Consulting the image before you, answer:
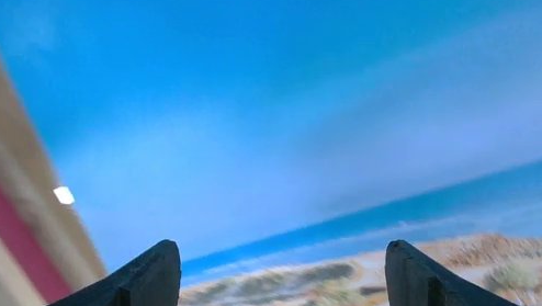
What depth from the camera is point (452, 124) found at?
0.618 feet

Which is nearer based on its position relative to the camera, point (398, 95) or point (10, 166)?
point (398, 95)

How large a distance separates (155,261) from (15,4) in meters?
0.152

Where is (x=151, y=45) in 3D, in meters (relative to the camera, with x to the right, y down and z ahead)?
(-0.049, -0.044, 0.206)

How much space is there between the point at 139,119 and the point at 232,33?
0.056 m

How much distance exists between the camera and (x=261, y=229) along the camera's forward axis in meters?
0.215

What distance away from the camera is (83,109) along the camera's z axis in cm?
21.9

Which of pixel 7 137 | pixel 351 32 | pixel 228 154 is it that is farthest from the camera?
pixel 7 137

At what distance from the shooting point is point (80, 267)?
245mm

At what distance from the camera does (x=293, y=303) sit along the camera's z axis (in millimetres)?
221

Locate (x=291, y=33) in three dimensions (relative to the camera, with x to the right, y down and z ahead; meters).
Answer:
(0.008, -0.046, 0.193)

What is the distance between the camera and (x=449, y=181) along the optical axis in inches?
7.61

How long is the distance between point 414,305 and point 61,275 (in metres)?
0.200

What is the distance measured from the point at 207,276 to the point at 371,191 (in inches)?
3.50

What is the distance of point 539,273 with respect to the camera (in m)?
0.195

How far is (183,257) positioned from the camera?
0.744ft

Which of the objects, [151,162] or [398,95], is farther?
[151,162]

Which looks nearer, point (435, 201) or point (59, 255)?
point (435, 201)

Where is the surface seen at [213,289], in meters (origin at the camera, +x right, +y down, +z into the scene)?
(-0.028, 0.066, 0.228)

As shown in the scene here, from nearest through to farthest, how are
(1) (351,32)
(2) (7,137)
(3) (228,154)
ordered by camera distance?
(1) (351,32) < (3) (228,154) < (2) (7,137)

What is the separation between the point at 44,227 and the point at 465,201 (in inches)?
8.01

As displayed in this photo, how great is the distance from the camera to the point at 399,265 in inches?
5.10
